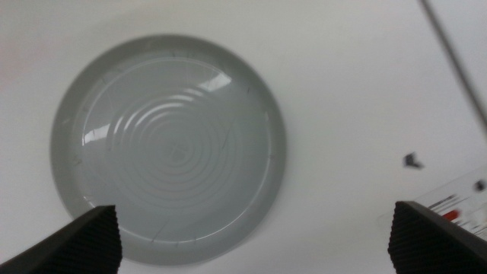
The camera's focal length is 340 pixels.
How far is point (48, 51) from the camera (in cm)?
28.3
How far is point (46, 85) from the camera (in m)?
0.28
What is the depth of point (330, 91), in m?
0.29
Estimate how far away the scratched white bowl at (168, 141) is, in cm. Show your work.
Actual size: about 18.9 cm
Opposite edges: (78, 77), (261, 219)
Size in pixels = sqrt((261 - 78)^2 + (219 - 77)^2) = 232 px
Distance from the camera = focal length * actual size / size in pixels = 340 * 18.9 / 232 = 27.7 cm
